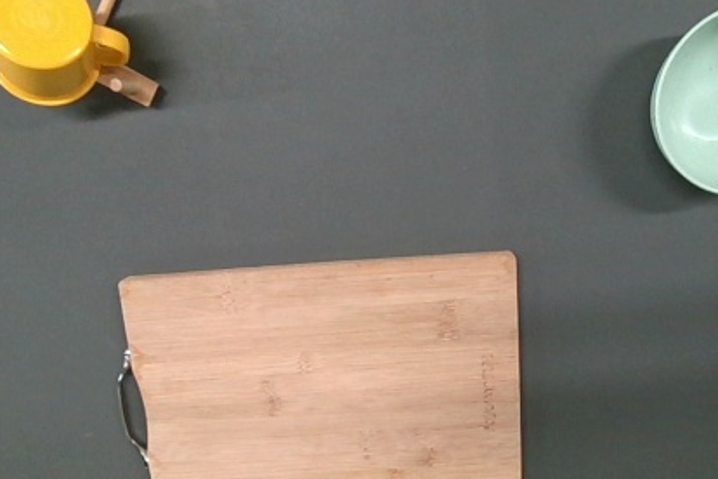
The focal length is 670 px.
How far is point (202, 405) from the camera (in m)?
0.584
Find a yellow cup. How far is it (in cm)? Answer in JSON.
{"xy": [45, 49], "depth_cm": 42.7}
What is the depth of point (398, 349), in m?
0.565
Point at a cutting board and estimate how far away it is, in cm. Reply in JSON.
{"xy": [333, 393], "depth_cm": 57.7}
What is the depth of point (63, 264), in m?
0.568
